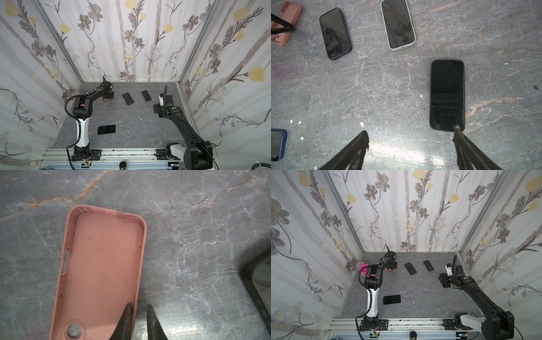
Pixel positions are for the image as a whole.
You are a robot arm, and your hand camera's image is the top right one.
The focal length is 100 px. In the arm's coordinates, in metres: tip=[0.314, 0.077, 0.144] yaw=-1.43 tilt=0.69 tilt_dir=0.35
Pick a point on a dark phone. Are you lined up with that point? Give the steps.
Dark phone: at (446, 95)
Going straight down, the gripper lands at: (418, 116)
Offset right in the image ~ 0.065 m
Offset up in the image ~ 0.044 m
Image right, in the arm's axes = (cos(yaw), sin(yaw)) = (cos(-1.43), sin(-1.43)) = (0.140, -0.990)
Image up, in the arm's axes = (-sin(yaw), cos(yaw)) = (0.990, 0.140)
Move = offset right * image right + offset up * image up = 0.065 * (0.140, -0.990) + 0.044 * (0.990, 0.140) = (0.053, -0.058) m
New position = tip + move = (0.314, 0.077) + (0.053, -0.058) = (0.367, 0.019) m
Distance to move = sqrt(0.053**2 + (-0.058)**2) = 0.079 m
Lined up (within 0.02 m)? 0.079 >= 0.02, so no
